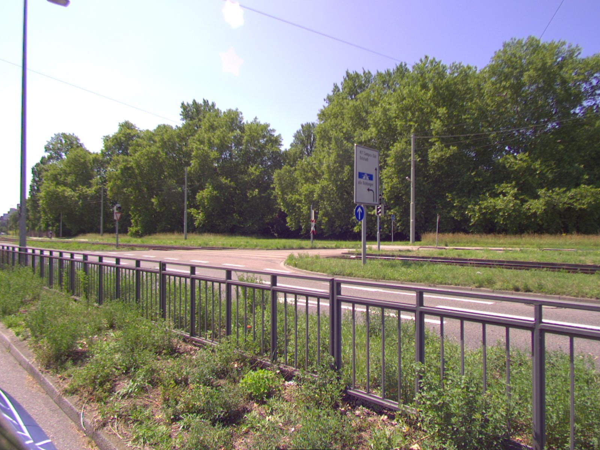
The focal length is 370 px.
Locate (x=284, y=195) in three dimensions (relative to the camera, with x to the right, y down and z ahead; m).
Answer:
(-2.23, -4.09, 53.81)

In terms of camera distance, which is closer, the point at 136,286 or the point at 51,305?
the point at 51,305

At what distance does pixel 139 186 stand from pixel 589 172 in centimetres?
6670

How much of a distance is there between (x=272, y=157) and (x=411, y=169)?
122ft

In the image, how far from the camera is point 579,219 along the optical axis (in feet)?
123

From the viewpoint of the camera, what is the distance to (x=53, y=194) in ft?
266

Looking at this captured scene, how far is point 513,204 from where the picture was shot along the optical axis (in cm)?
3653

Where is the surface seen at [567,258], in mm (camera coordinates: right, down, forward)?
(12105, 1499, 16631)

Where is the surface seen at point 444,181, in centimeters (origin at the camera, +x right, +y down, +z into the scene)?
(1651, -479, 4221)

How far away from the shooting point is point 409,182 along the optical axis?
41520 mm

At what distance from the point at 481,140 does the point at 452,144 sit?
3.59 metres

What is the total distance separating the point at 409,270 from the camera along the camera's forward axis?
1198cm

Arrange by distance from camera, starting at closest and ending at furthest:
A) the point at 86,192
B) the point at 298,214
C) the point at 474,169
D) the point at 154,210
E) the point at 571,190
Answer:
the point at 571,190
the point at 474,169
the point at 298,214
the point at 154,210
the point at 86,192

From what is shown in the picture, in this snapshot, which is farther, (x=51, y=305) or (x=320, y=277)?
(x=320, y=277)

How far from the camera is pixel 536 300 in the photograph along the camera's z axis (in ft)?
28.6

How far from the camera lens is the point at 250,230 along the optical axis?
62.7 m

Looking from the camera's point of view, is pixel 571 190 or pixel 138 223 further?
pixel 138 223

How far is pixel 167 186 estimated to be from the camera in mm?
65559

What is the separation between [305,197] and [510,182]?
24.7 meters

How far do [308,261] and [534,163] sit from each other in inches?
1320

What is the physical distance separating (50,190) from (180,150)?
108 ft

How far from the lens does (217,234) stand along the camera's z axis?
65067 millimetres

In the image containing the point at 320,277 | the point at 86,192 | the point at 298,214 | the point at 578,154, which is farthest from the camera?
the point at 86,192
